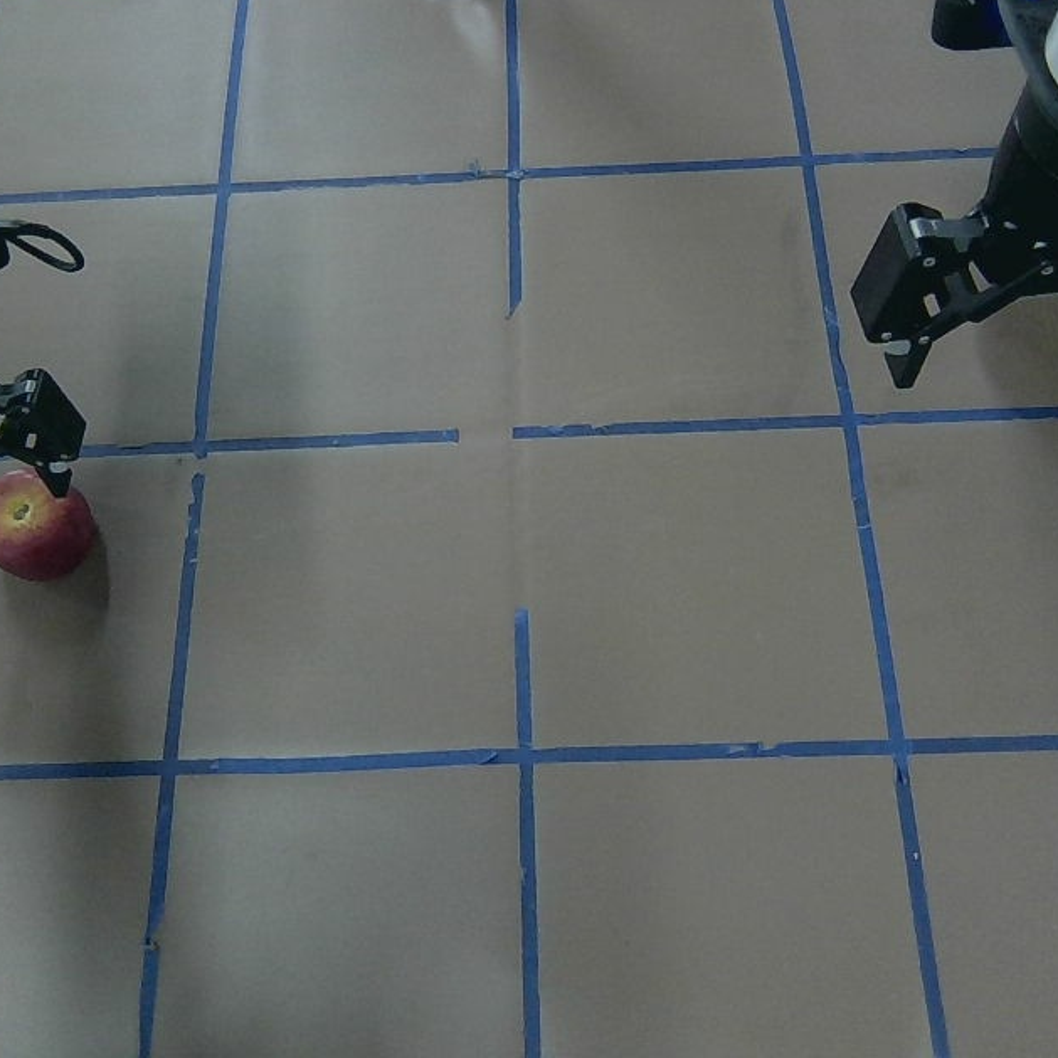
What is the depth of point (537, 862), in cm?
76.1
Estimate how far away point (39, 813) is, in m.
0.785
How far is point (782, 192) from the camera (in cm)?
95.6
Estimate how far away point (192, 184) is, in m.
0.998
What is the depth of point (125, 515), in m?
0.875
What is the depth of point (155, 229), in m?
0.984
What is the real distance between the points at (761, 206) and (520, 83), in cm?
24.0
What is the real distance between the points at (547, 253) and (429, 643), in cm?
33.3
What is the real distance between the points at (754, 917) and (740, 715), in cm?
12.6
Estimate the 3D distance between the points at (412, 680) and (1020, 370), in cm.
50.6
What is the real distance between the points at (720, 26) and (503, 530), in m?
0.508
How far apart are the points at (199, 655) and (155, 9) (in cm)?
61.8
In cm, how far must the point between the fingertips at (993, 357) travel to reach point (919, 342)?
6.1
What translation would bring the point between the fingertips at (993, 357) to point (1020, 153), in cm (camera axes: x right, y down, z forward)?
-4.3, -6.4, -12.3
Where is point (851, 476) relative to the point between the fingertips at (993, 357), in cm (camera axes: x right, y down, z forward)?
2.7, 6.3, 30.6
